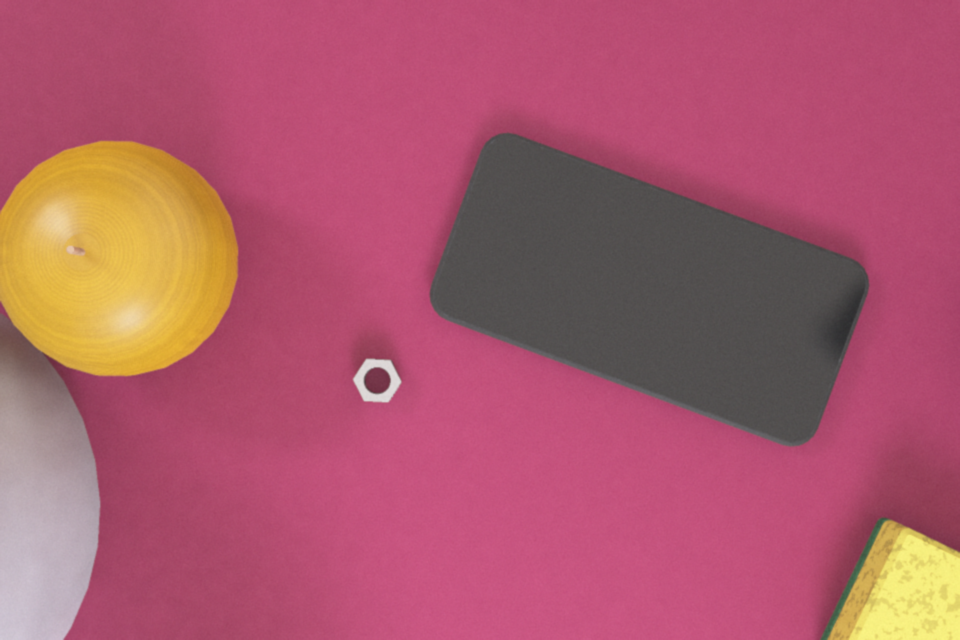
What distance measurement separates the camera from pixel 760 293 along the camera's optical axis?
0.447 m

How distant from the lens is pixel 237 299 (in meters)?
0.456

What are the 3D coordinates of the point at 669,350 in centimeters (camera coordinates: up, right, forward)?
(-1.2, 7.3, 44.7)

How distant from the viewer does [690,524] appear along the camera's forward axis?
0.455m

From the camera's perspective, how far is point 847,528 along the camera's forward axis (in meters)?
0.454

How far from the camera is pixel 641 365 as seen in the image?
44.7 cm

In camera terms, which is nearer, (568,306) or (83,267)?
(83,267)

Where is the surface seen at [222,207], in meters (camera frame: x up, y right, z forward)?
(0.041, -0.093, 0.417)

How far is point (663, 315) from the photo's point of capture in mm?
447

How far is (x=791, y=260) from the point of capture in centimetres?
44.7

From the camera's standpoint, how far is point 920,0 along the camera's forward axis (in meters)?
0.456

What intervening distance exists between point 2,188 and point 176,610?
0.590ft

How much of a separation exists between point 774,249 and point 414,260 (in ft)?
0.458

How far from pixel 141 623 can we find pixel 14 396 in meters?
0.111

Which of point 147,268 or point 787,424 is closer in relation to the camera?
point 147,268

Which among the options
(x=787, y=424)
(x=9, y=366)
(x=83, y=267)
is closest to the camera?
(x=83, y=267)

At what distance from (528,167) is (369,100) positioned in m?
0.069
